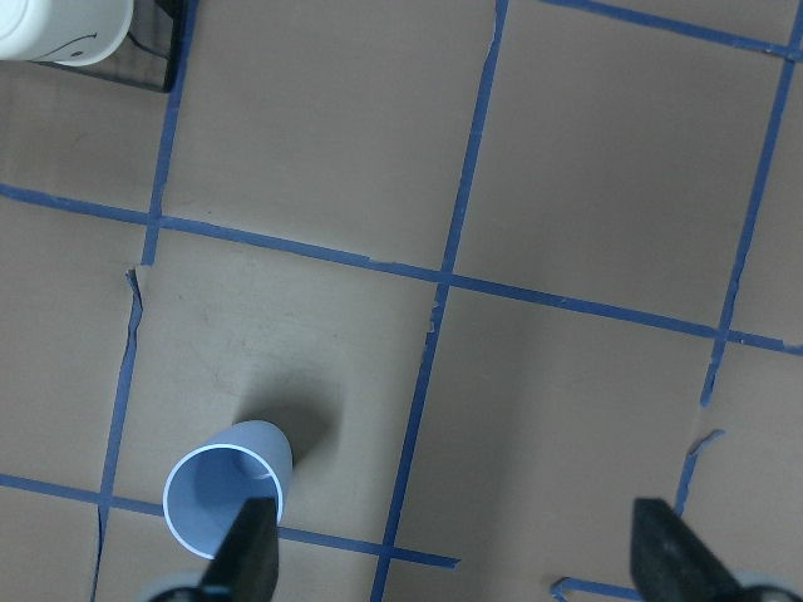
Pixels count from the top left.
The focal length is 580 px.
In the left-right direction, how far is the cup @ (198, 501) from the fingers, in millimeters? Number only. Use signs: + is left.
162

Along the approach axis only, how far from the fingertips to the cup @ (198, 501), in millimeters? Number only.
245

